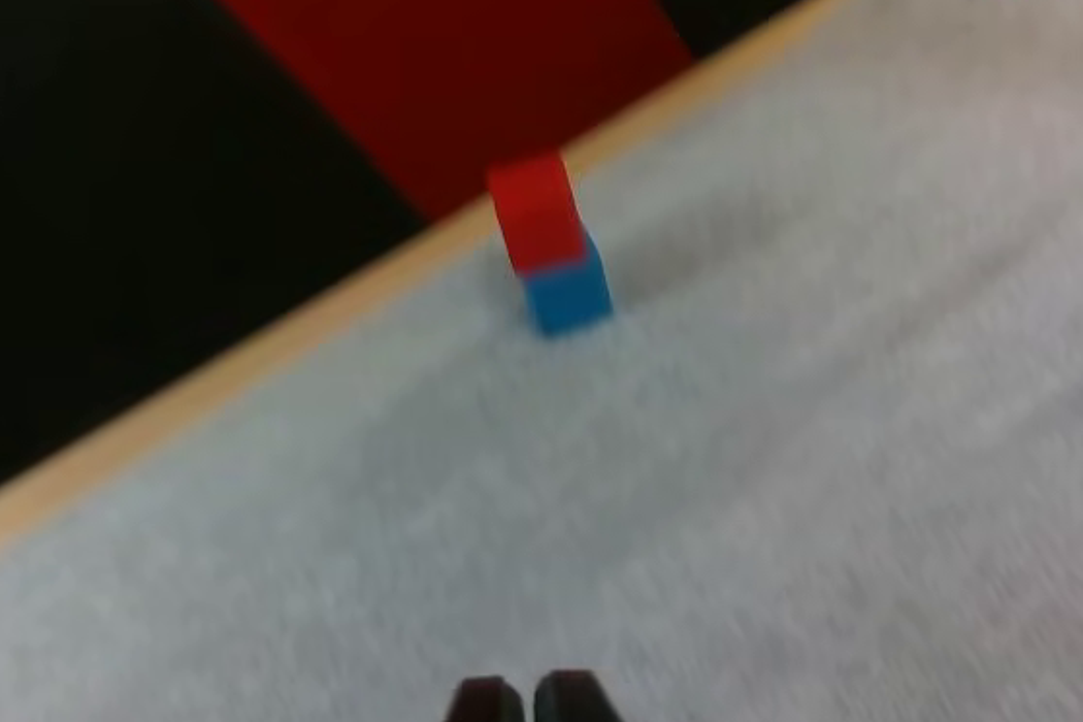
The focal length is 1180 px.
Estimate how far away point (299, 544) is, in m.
0.553
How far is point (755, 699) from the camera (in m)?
0.443
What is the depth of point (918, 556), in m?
0.469
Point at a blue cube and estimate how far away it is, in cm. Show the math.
Position in the image: (567, 295)
Edge pixels: (530, 310), (603, 274)
Size in the image = sqrt((603 - 530)^2 + (310 - 274)^2) = 81 px
Actual size: about 4.1 cm
Depth = focal length * actual size / size in the image = 1180 * 4.1 / 81 = 59.7 cm
